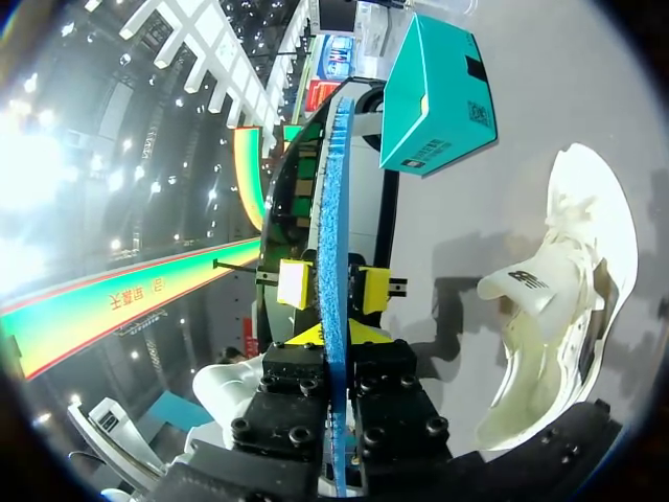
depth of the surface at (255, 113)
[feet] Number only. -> 19.8
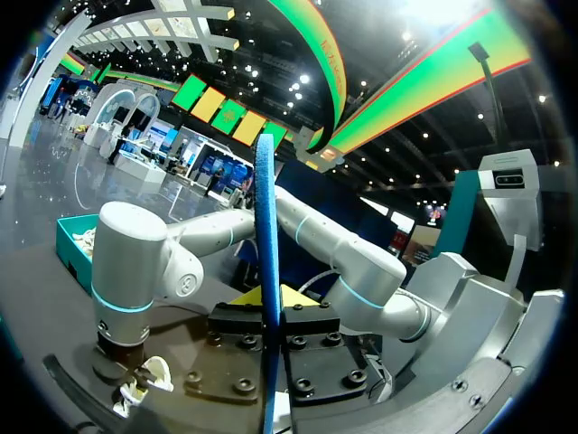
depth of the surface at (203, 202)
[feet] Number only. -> 19.7
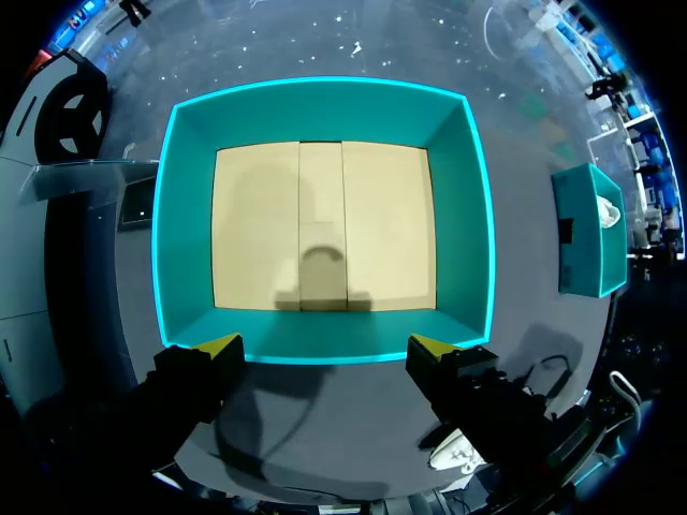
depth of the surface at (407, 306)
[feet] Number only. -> 1.1
